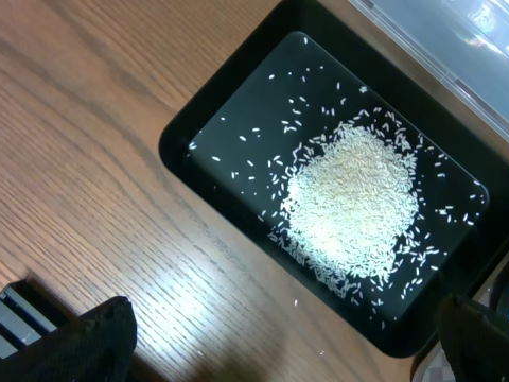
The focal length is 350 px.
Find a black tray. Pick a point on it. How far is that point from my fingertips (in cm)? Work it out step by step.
Where the fingertips would meet: pixel (281, 313), depth: about 9.5 cm
Black tray: pixel (299, 38), depth: about 32.2 cm
Forward = object depth - fingertip depth = 32.2 - 9.5 = 22.7 cm
Right of the fingertips: about 1.4 cm
Down from the fingertips: about -17.7 cm
Distance = sqrt(forward^2 + right^2 + down^2) = sqrt(22.7^2 + 1.4^2 + (-17.7)^2) = 28.8 cm
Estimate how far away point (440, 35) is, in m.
0.300
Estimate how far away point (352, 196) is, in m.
0.312
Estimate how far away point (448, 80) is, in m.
0.326
